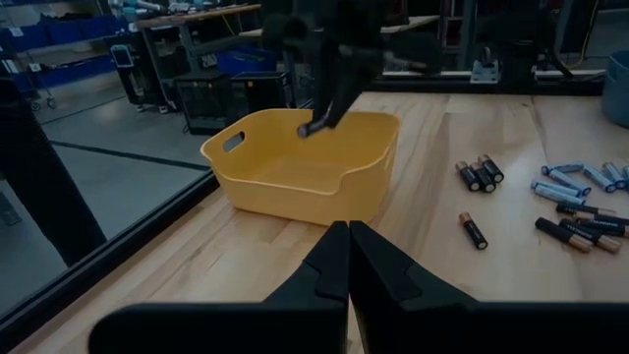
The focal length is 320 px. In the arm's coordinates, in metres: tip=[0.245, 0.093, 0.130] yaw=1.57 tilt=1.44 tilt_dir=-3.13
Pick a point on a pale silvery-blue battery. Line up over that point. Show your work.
Pale silvery-blue battery: pixel (548, 193)
Going straight down, the gripper lands: below the picture
Gap right in the picture ≈ 0.218 m
Gap up in the picture ≈ 0.193 m
Picture right, in the arm's axes = (cos(yaw), sin(yaw)) = (cos(1.57), sin(1.57)) = (0.001, 1.000)
Picture up, in the arm's axes = (-sin(yaw), cos(yaw)) = (-1.000, 0.001)
Move = gap right × picture right + gap up × picture up = 0.218 × (0.001, 1.000) + 0.193 × (-1.000, 0.001) = (-0.193, 0.218) m
New position = tip + move = (0.245, 0.093) + (-0.193, 0.218) = (0.052, 0.311) m
Length of the move = √((-0.193)² + 0.218²) = 0.291 m
Lined up to begin with (within 0.02 m)? 0.291 ≥ 0.02, so no
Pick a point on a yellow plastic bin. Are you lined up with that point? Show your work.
Yellow plastic bin: pixel (313, 180)
Going straight down, the gripper lands: below the picture
Gap right in the picture ≈ -0.027 m
Gap up in the picture ≈ 0.271 m
Picture right, in the arm's axes = (cos(yaw), sin(yaw)) = (cos(1.57), sin(1.57)) = (0.001, 1.000)
Picture up, in the arm's axes = (-sin(yaw), cos(yaw)) = (-1.000, 0.001)
Move = gap right × picture right + gap up × picture up = -0.027 × (0.001, 1.000) + 0.271 × (-1.000, 0.001) = (-0.271, -0.027) m
New position = tip + move = (0.245, 0.093) + (-0.271, -0.027) = (-0.026, 0.066) m
Length of the move = √((-0.271)² + (-0.027)²) = 0.272 m
Lined up (within 0.02 m)? 0.272 ≥ 0.02, so no
